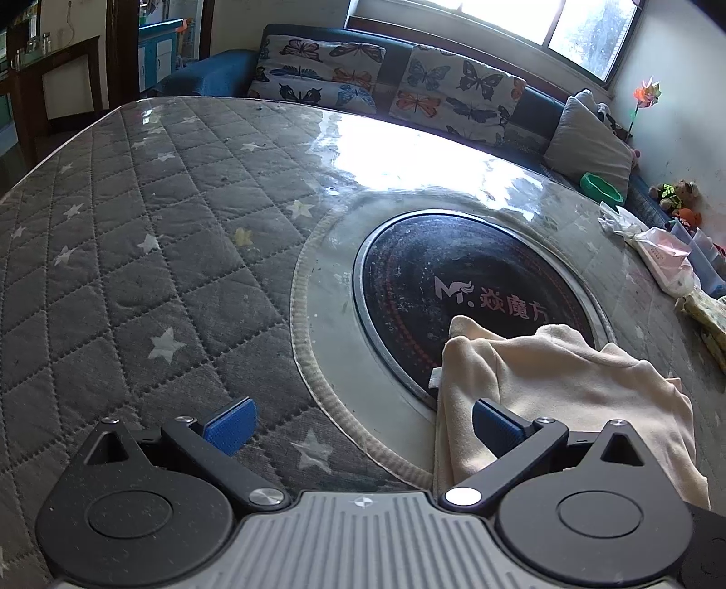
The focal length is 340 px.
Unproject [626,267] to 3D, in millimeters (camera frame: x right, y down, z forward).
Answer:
(387, -75, 384)

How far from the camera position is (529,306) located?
0.276 m

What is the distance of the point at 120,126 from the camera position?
1.116 ft

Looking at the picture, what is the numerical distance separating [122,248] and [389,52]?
1712 mm

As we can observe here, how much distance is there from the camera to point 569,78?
1723 millimetres

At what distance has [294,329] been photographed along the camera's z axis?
0.678ft

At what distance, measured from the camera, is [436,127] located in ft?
4.683

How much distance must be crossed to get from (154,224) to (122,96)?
2.544 metres

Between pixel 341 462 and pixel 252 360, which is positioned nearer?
pixel 341 462

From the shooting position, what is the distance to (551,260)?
0.333m

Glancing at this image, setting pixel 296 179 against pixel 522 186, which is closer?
pixel 296 179

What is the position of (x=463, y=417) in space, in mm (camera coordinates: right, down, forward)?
(52, 52, 170)

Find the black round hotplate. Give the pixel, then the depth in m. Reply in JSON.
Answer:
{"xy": [436, 267], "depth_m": 0.276}

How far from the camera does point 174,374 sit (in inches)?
6.66

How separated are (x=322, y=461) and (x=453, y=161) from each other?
1.365ft

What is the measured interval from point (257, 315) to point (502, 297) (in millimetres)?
198

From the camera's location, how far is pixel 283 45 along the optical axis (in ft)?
4.014
